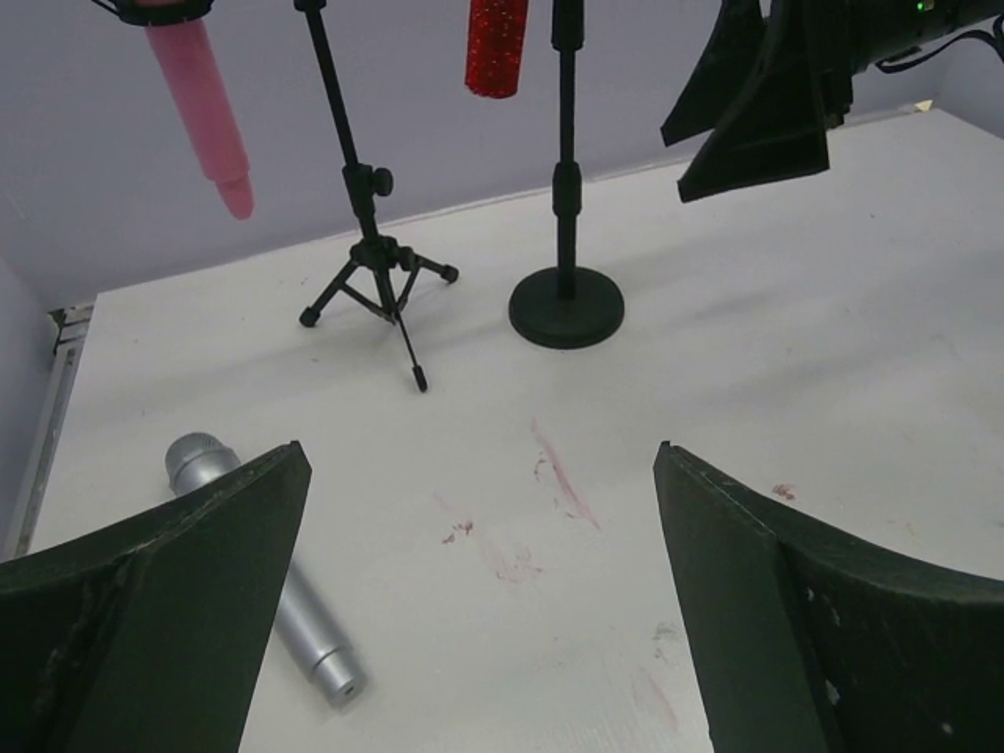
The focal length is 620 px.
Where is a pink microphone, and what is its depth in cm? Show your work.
Position in the image: (182, 50)
Opposite edges: (186, 126), (230, 108)
Apparent size = sqrt((230 - 186)^2 + (126 - 108)^2) = 48 px
Actual size: about 3.1 cm
Distance = focal length * actual size / apparent size = 620 * 3.1 / 48 = 40.0 cm
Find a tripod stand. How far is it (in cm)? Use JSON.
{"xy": [378, 251], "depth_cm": 52.1}
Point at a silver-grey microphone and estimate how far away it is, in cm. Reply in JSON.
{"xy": [196, 458], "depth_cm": 44.0}
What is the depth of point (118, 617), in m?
0.079
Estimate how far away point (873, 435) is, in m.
0.469
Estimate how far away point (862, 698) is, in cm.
6.4
